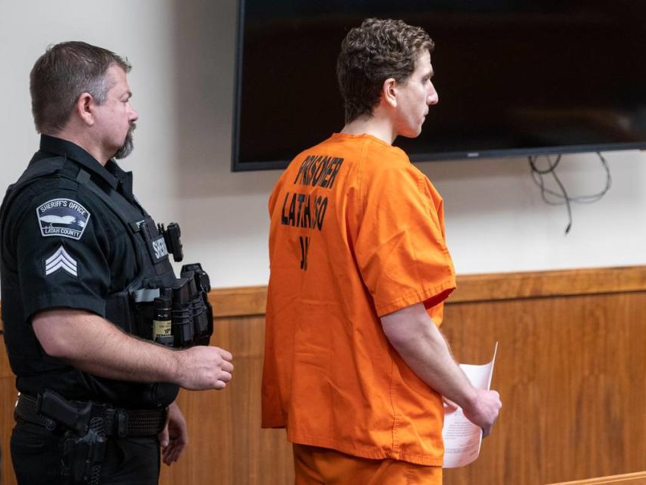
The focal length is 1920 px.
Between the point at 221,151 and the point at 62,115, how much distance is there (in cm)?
207

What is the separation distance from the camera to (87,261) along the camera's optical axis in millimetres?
3677

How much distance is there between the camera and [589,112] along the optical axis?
662 cm

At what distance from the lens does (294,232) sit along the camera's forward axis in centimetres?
401

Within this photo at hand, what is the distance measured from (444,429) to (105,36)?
79.1 inches

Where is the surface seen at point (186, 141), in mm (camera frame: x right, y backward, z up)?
(-420, -5910, 312)

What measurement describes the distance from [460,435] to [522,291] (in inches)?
105

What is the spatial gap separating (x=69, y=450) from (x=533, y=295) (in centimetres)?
328

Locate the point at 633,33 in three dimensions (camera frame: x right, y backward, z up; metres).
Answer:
(1.06, -6.58, 0.72)

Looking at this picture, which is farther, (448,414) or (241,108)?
(241,108)

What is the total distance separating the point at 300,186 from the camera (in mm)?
4008

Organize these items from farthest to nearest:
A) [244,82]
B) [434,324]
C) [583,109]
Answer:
1. [583,109]
2. [244,82]
3. [434,324]

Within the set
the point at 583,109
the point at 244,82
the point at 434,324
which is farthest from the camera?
the point at 583,109

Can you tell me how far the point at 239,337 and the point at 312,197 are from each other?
225 cm

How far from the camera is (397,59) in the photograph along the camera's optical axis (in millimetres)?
3944

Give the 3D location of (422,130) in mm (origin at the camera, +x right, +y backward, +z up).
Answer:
(321, -6211, 362)

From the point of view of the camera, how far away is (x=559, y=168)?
6.94 meters

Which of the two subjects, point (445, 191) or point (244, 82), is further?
point (445, 191)

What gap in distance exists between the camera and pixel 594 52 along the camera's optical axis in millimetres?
6529

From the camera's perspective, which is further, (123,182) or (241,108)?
(241,108)

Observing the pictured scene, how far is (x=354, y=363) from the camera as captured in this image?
150 inches

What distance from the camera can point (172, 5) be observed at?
5765mm

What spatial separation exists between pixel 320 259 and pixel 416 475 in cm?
47
